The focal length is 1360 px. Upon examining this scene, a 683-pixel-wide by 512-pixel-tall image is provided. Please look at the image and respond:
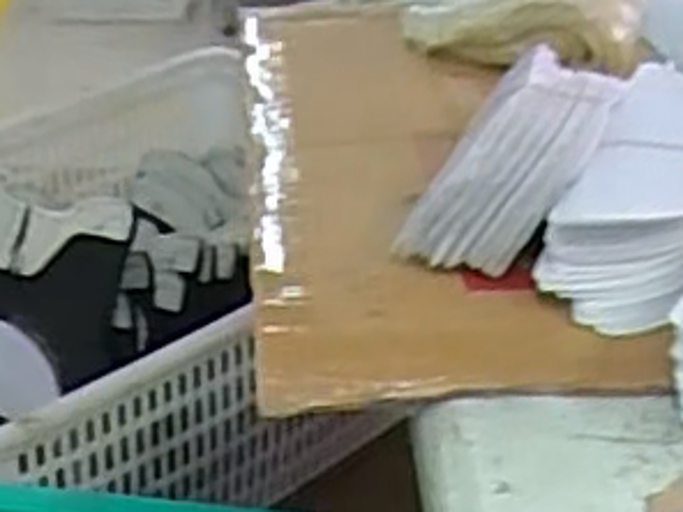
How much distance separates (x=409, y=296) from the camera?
677mm

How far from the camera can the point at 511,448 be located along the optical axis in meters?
0.577

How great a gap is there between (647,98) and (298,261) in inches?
8.25

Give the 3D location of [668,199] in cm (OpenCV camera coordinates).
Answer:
(15.4, -2.6, 65.7)

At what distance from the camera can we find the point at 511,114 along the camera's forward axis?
28.77 inches

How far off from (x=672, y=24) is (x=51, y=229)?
50.5 cm

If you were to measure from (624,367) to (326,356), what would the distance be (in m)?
0.137

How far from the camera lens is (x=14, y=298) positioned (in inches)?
43.78

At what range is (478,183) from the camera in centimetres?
69.6

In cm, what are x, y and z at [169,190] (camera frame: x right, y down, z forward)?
(-16.5, -6.2, 130.0)

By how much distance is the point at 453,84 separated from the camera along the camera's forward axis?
92.0cm

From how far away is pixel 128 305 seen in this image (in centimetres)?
107.7

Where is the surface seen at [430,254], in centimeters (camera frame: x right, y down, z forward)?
(4.4, 0.0, 68.9)

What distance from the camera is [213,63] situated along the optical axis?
1423 mm

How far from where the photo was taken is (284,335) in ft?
2.122
